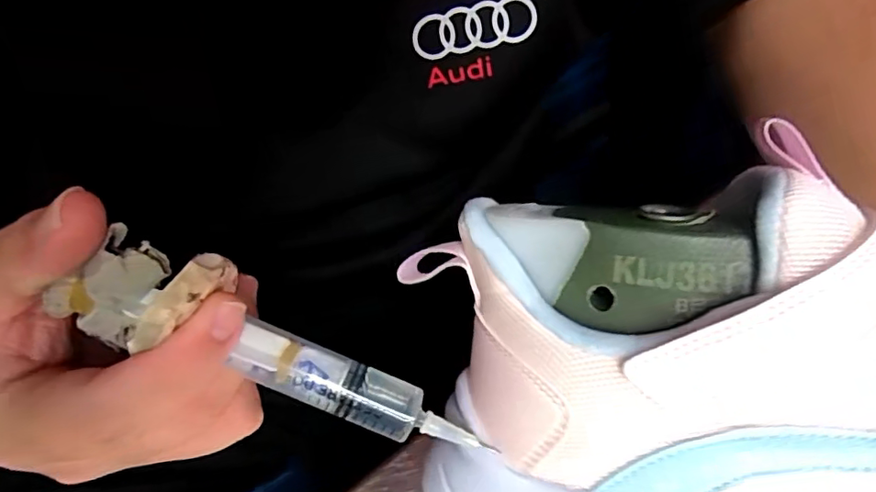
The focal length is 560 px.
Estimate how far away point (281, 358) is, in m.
0.146
